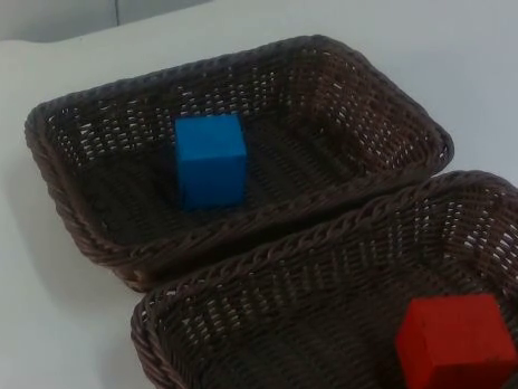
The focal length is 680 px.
| the blue cube width, estimated | 5.1 centimetres |
| depth to the blue cube | 50.5 centimetres |
